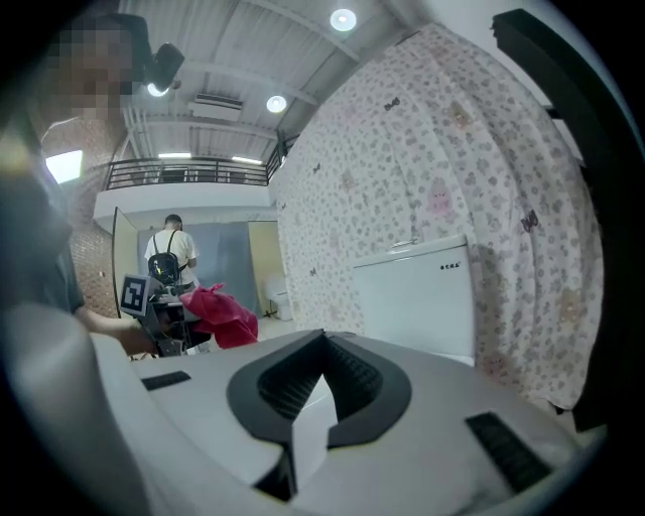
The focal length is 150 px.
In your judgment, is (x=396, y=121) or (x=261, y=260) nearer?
(x=396, y=121)

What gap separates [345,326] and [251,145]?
17.640ft

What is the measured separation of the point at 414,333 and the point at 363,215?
563 mm

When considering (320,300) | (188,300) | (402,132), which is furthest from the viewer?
(320,300)

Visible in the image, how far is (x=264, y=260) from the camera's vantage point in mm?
2606

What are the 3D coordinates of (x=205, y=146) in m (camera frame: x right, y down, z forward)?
(-3.504, -3.209, 3.195)

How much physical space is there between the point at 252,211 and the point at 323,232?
313.2 cm

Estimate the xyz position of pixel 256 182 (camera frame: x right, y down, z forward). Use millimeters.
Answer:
(-1811, -1945, 3638)

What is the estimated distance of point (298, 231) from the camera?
1.24m

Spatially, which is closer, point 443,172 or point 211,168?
point 443,172

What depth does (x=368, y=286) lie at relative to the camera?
0.49 meters

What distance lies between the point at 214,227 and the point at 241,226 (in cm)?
47.2

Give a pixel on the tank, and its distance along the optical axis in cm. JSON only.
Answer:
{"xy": [418, 297], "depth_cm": 36.5}

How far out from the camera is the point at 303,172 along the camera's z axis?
1.09 meters

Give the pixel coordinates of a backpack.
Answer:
[172,253]

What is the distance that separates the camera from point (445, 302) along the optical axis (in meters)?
0.31

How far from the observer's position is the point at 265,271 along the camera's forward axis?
8.493 feet

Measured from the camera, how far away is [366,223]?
0.73m

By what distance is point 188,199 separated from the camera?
2.57 meters
